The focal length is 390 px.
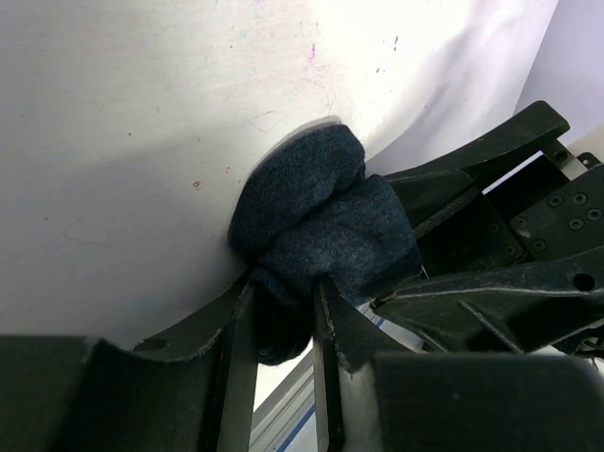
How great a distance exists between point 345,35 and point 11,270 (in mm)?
121

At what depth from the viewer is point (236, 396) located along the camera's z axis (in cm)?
9.6

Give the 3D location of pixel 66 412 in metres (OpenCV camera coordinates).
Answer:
(-0.021, 0.016, 0.033)

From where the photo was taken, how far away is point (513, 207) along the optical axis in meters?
0.209

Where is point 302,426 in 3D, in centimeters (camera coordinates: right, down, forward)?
(0.1, 15.8, 29.8)

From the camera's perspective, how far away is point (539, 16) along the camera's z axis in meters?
0.418

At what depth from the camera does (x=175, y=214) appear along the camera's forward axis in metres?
0.105

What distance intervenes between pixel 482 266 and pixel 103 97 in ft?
0.622

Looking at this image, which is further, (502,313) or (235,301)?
(502,313)

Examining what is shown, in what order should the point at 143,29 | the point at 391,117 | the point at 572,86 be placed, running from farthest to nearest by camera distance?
the point at 572,86, the point at 391,117, the point at 143,29

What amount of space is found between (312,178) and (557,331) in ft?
0.402

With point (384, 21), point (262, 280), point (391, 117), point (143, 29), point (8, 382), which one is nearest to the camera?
point (8, 382)

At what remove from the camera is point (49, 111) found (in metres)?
0.070

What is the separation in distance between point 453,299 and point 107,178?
125 millimetres

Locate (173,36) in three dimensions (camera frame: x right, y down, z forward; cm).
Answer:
(-2.8, -4.1, 8.3)

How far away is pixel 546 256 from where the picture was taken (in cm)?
18.3

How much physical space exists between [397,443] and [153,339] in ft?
0.193

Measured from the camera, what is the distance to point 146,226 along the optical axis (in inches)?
3.91

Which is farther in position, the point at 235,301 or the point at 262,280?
the point at 262,280

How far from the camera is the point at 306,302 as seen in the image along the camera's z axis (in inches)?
5.26

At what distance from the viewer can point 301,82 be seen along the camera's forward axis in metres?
0.127

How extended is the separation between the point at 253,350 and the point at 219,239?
38 mm

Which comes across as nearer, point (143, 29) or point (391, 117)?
point (143, 29)
